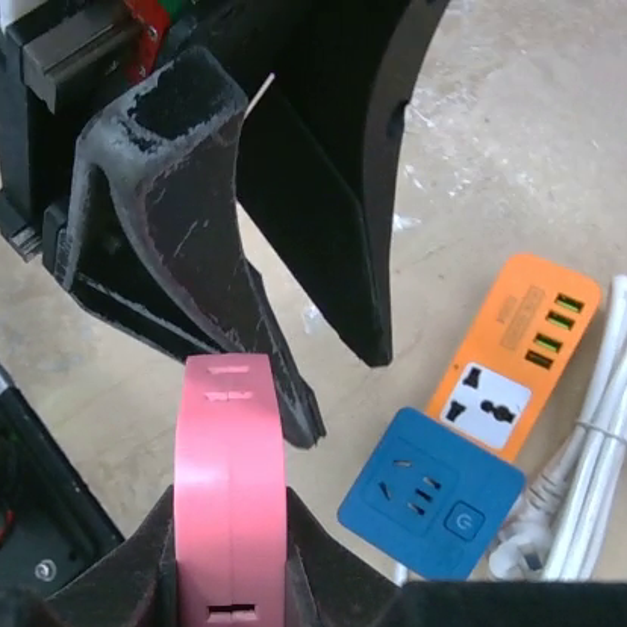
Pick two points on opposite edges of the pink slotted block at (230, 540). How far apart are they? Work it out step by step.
True size ≈ 1.6 cm
Opposite edges: (174, 540), (286, 540)
Size in the image = 286 − 174 = 112 px
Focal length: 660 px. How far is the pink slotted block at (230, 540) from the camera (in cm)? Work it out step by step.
Distance = focal length × true size ÷ size in the image = 660 × 1.6 ÷ 112 = 9.4 cm
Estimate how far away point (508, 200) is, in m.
0.36
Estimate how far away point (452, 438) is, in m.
0.27
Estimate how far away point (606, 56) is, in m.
0.36
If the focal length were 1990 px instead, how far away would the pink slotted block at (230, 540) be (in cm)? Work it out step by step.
Distance = focal length × true size ÷ size in the image = 1990 × 1.6 ÷ 112 = 28.4 cm
